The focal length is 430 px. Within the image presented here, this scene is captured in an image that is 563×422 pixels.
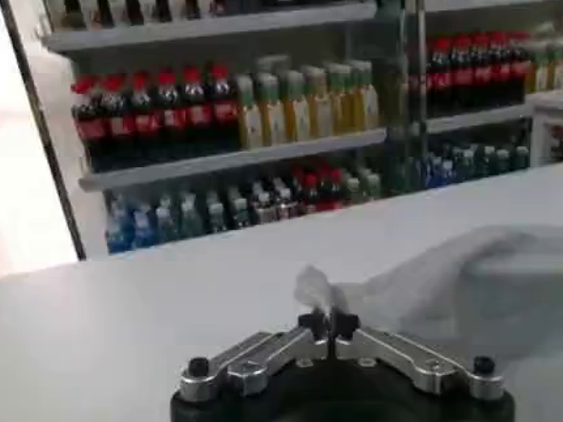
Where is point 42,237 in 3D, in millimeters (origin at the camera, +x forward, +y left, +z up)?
(1822, 987, -108)

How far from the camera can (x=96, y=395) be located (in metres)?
0.272

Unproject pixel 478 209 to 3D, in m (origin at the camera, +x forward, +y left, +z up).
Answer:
(0.473, -0.222, 0.002)

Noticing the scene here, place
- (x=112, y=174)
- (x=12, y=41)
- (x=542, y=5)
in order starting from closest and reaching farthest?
(x=12, y=41)
(x=112, y=174)
(x=542, y=5)

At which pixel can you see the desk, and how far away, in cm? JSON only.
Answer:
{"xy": [77, 346], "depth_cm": 32.5}

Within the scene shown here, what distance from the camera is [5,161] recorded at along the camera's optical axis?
1.707 meters

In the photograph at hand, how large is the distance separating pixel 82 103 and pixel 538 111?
126.8cm

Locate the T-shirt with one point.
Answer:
[536,282]

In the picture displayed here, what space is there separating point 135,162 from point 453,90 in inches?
39.35

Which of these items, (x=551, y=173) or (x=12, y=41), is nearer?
(x=551, y=173)

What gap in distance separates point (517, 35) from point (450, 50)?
0.865 ft

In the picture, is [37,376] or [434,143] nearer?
[37,376]

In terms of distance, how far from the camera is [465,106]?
138.3 cm

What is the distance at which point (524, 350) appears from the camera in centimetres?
25.5

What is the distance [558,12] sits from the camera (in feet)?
5.606

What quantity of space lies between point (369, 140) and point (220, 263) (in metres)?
0.975

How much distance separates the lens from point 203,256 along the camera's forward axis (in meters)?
0.445

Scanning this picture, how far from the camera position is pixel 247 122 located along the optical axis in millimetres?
1235

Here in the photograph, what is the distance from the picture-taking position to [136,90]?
3.819 ft
